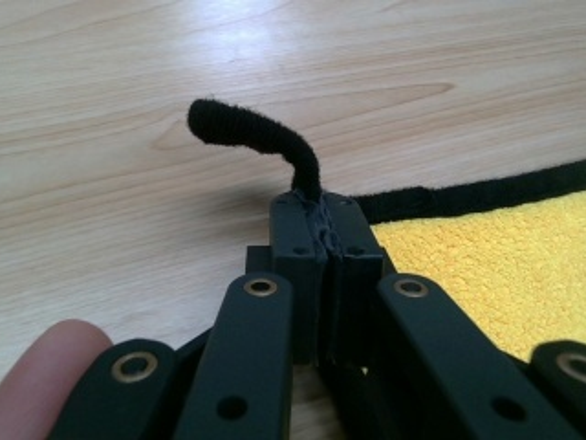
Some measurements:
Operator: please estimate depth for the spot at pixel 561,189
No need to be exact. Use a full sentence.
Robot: The range from the camera to the spot at pixel 561,189 is 15 centimetres.
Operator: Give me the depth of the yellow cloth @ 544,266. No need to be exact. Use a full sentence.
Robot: The distance between the lens and the yellow cloth @ 544,266 is 13 centimetres.
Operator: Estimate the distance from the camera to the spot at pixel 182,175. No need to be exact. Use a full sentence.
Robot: In this image, the depth of the spot at pixel 182,175 is roughly 13 centimetres.
